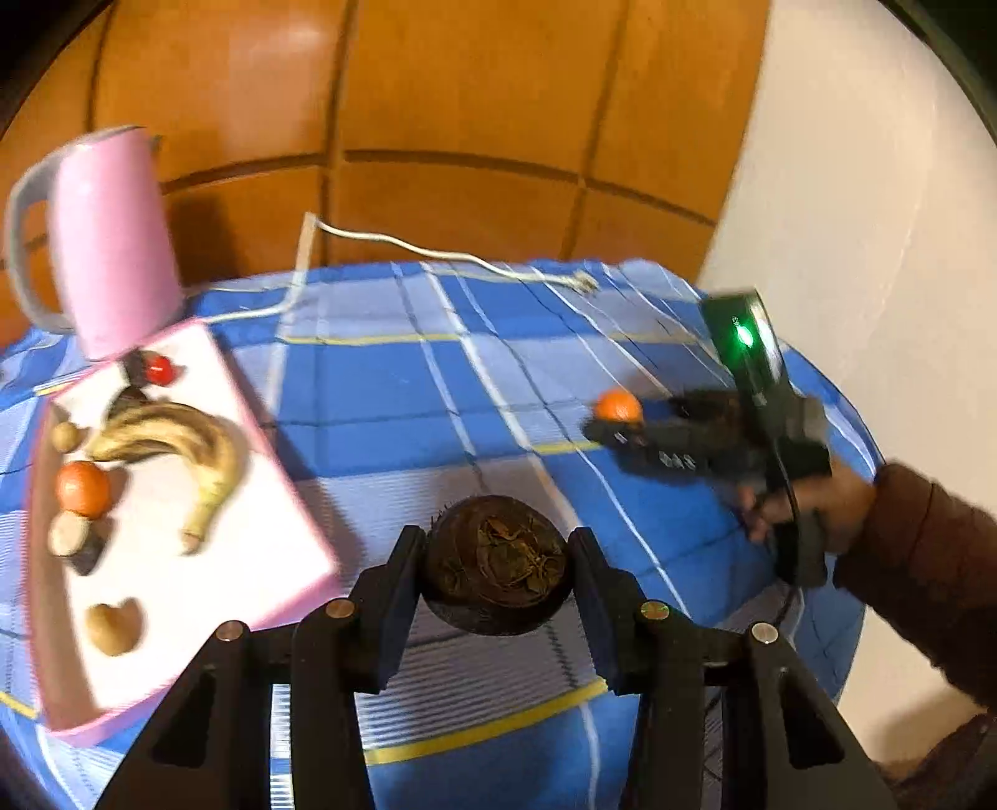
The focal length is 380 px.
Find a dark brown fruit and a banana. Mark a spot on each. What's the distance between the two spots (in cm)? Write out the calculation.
Dark brown fruit: at (496, 564), depth ≈ 9.7 cm
Banana: at (205, 431), depth ≈ 17.6 cm
Gap in the image plane ≈ 17.2 cm
Depth gap = 17.6 - 9.7 = 7.9 cm
Total distance = sqrt(gap in the image plane^2 + depth gap^2) = sqrt(17.2^2 + 7.9^2) = 18.9 cm
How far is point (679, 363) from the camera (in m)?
0.42
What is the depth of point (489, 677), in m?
0.14
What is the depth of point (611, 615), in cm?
7.2
